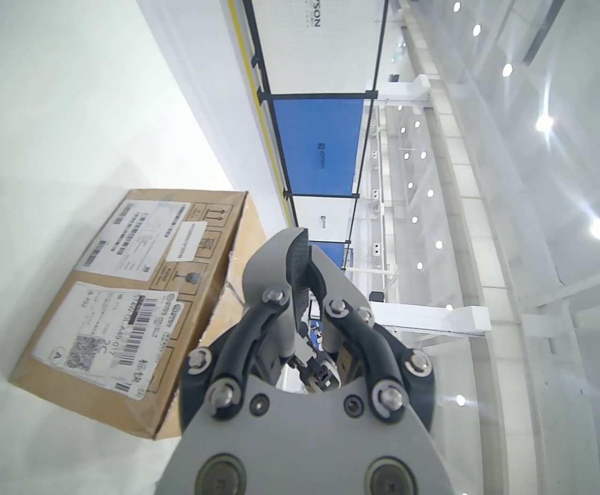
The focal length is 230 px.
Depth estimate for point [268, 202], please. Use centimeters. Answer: 282.6
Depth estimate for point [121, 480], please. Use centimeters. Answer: 27.5
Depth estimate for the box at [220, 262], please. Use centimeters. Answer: 22.0
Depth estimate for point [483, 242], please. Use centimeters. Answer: 456.6
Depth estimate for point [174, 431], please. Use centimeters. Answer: 17.0
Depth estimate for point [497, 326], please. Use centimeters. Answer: 406.4
